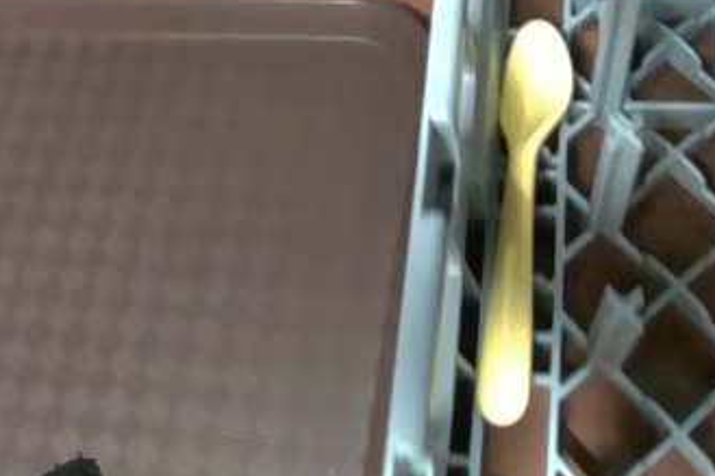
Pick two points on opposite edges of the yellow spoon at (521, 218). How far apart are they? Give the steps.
Real size ≈ 16.1 cm
Edges: (495, 425), (546, 21)
Size in the image = √((546 − 495)² + (425 − 21)²) = 407 px
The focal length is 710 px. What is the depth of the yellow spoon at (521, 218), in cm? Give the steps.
Depth = focal length × real size ÷ size in the image = 710 × 16.1 ÷ 407 = 28.1 cm
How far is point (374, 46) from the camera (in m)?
0.334
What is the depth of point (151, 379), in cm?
29.7
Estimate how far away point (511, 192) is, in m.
0.273
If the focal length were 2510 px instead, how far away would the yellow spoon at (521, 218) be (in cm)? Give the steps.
Depth = focal length × real size ÷ size in the image = 2510 × 16.1 ÷ 407 = 99.3 cm
